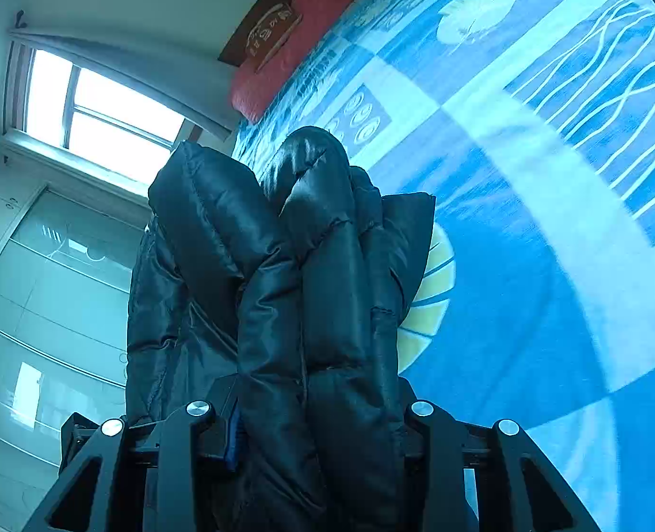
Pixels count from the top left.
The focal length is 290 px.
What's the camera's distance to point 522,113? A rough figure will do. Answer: 0.13 m
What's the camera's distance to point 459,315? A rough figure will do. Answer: 0.13 m
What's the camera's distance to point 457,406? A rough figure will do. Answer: 0.11 m
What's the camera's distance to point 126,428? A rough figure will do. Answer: 0.06 m
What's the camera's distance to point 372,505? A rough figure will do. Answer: 0.06 m
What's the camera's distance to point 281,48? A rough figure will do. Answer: 1.01 m
